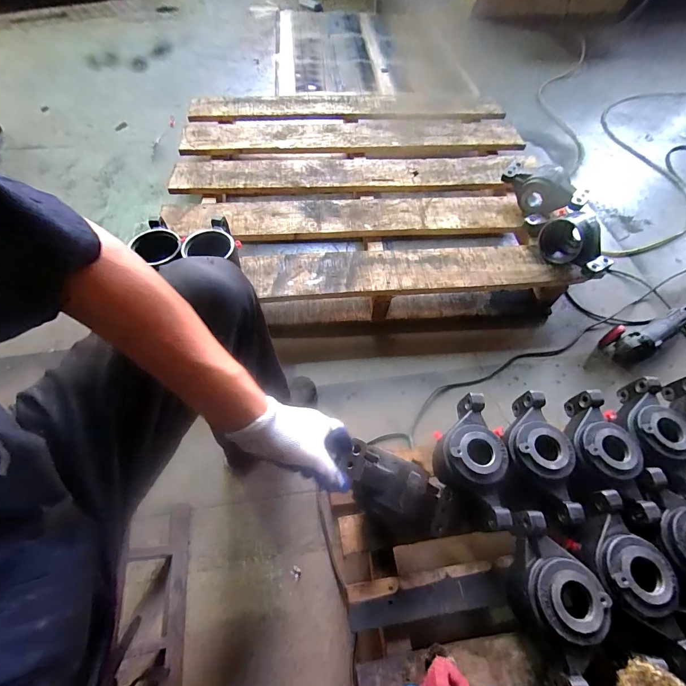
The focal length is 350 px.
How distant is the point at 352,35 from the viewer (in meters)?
2.249

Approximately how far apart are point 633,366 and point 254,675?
111.2 cm

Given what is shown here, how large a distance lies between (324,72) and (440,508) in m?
2.112

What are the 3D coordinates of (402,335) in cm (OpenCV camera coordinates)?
(16.4, -2.1, 95.5)

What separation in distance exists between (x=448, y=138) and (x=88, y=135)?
1.362 m

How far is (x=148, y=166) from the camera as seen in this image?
1288 mm

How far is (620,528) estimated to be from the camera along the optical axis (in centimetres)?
54.7

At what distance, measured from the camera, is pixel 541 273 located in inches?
36.84

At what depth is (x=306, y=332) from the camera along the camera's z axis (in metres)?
0.923

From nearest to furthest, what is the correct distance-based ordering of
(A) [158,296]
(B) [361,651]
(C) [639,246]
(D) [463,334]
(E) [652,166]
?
(A) [158,296]
(B) [361,651]
(D) [463,334]
(C) [639,246]
(E) [652,166]

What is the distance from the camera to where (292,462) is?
1.148 ft

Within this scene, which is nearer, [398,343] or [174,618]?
[174,618]

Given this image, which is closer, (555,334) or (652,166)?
(555,334)

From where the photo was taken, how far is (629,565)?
0.508 meters

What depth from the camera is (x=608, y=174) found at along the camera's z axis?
144.2 centimetres

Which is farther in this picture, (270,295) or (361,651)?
(270,295)

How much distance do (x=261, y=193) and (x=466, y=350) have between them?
0.786 meters

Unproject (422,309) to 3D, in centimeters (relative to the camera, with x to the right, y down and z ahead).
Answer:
(22.2, -9.4, 96.9)

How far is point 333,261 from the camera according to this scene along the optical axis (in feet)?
2.959

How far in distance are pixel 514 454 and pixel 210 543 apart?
0.604 meters

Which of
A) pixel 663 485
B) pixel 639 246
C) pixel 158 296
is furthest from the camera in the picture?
pixel 639 246

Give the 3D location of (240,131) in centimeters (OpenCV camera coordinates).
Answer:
(-35.7, -73.1, 121.0)

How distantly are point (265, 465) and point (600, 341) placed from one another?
0.942 m
